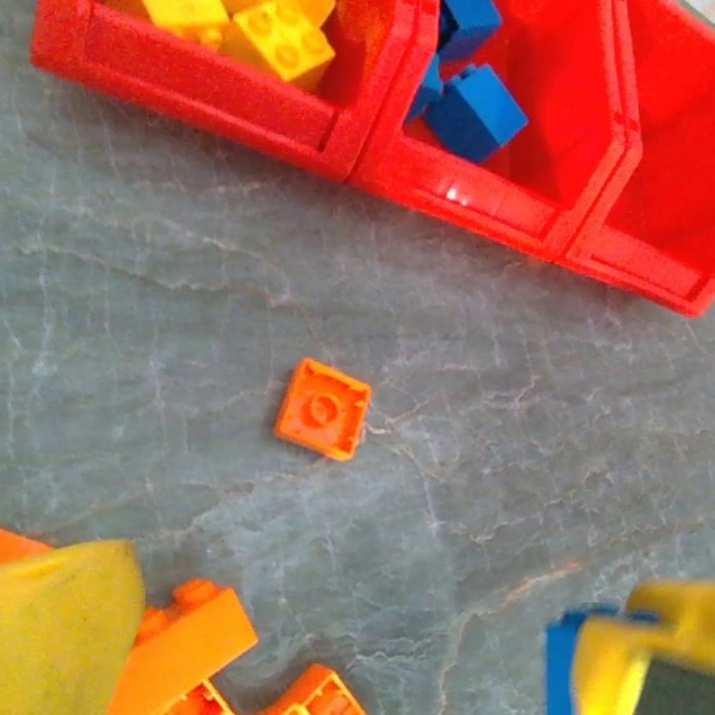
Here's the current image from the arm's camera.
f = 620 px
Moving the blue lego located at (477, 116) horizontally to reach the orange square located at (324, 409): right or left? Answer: Left.
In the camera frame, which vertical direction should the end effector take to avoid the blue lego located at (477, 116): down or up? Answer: Down.
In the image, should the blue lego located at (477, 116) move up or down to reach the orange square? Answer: Down.
